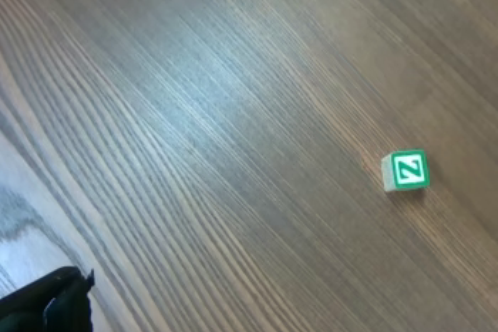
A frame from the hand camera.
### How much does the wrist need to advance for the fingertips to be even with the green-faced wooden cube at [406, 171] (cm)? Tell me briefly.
Estimated 25.8cm.

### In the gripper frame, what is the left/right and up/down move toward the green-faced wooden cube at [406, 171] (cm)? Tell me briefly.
Move the gripper 7.3cm to the right and 12.8cm down.

